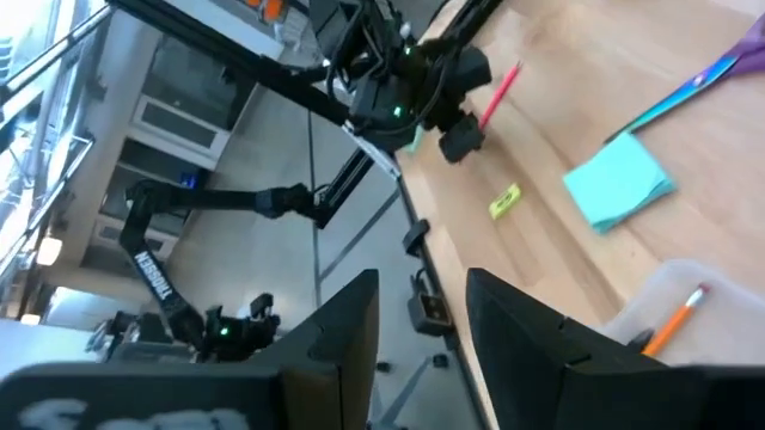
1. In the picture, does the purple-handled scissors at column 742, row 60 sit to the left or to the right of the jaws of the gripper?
right
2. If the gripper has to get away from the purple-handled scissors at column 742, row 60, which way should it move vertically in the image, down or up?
down
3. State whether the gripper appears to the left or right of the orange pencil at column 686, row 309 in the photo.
left
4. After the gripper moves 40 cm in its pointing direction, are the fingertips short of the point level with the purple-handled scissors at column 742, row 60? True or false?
false
